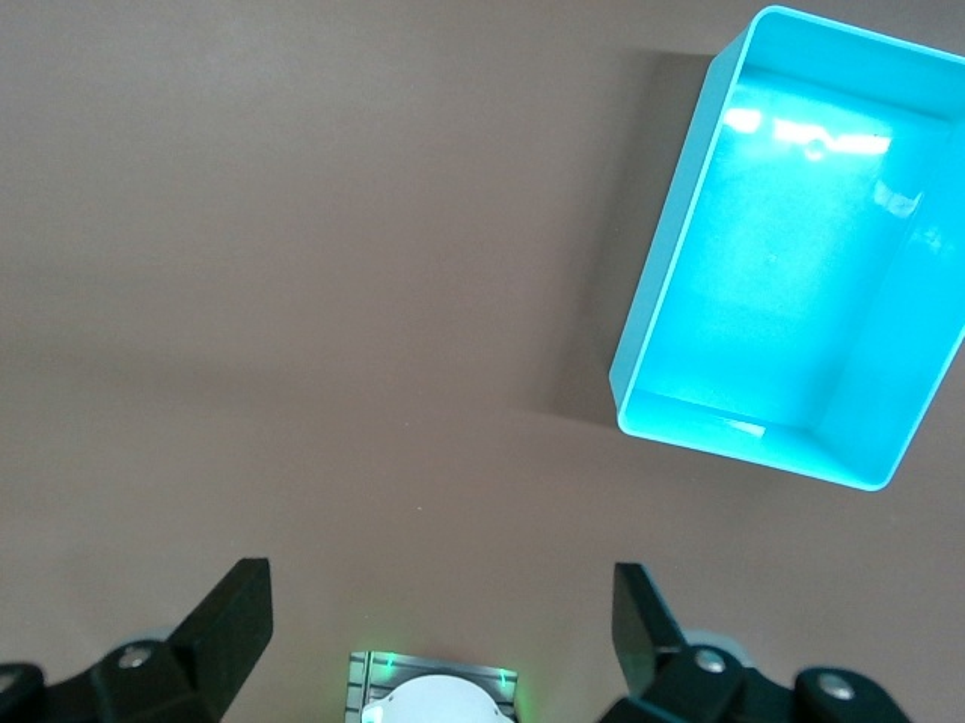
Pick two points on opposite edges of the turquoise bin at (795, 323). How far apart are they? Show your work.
Real size ≈ 32.6 cm
Edges: (756, 461), (876, 33)
Size in pixels = √((876 - 756)² + (461 - 33)²) = 445 px
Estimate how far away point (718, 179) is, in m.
0.517
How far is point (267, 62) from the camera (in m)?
0.492
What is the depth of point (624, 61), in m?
0.490
